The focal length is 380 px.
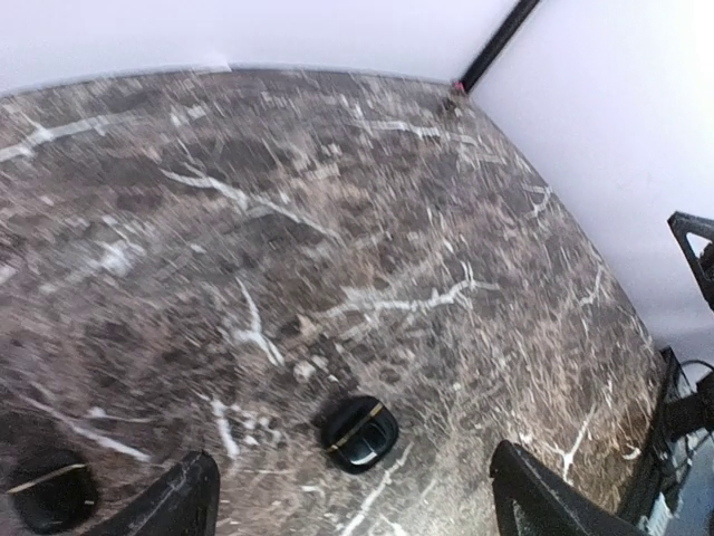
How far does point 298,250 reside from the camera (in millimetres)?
318

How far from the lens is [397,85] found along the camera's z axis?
0.594m

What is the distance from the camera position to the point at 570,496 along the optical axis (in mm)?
59

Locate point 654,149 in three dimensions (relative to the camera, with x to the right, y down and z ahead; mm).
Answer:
(564, -222, 523)

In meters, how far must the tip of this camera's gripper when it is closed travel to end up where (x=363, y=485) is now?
0.168

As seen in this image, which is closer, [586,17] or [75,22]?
[75,22]

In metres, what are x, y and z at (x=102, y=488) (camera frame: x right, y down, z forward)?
(-0.141, 0.126, 0.164)

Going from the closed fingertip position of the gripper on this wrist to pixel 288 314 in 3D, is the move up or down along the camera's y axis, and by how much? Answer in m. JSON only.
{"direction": "up", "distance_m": 0.021}

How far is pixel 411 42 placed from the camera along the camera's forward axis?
0.595 m

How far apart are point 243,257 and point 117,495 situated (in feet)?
0.637

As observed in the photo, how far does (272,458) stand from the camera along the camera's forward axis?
22.0cm

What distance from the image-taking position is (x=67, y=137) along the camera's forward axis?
27.3 centimetres

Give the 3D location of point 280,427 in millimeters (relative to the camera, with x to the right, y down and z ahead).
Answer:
(-44, 102, 233)

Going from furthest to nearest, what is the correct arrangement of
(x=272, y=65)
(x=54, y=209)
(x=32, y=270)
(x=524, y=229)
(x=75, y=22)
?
(x=524, y=229), (x=272, y=65), (x=75, y=22), (x=54, y=209), (x=32, y=270)

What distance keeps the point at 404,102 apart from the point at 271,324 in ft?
1.463

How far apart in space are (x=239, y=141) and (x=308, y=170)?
7.7cm

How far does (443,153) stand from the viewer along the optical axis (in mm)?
518

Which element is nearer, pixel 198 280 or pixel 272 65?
pixel 198 280

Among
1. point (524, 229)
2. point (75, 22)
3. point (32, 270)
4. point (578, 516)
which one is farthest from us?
point (524, 229)

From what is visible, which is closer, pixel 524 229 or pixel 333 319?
pixel 333 319

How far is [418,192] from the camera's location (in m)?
0.438

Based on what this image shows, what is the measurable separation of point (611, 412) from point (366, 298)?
363 mm

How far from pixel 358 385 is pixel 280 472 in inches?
3.44

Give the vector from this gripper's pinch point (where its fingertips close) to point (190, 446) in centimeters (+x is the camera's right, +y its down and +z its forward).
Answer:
(-9.8, 5.3, 10.9)

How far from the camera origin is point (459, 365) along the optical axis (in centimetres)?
32.4

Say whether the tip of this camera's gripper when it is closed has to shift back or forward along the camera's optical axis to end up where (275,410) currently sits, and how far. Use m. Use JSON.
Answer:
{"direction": "forward", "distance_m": 0.146}

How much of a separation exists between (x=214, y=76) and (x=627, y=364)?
2.276 feet
